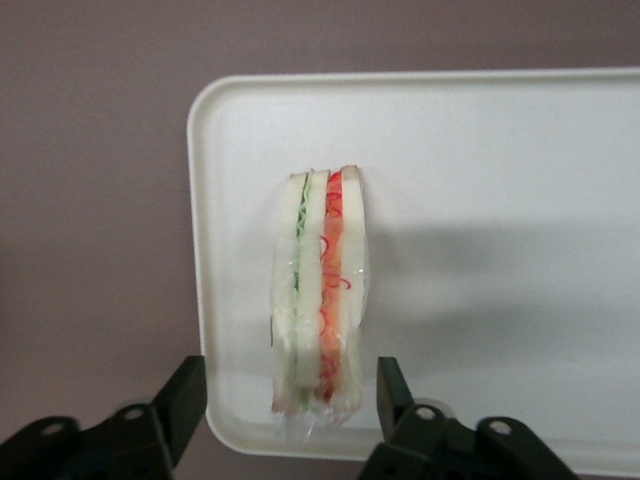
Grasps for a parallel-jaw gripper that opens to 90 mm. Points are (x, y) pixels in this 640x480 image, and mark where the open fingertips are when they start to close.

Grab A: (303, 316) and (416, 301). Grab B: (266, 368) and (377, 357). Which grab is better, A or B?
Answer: B

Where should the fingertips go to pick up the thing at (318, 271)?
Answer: [[246, 343], [391, 345]]

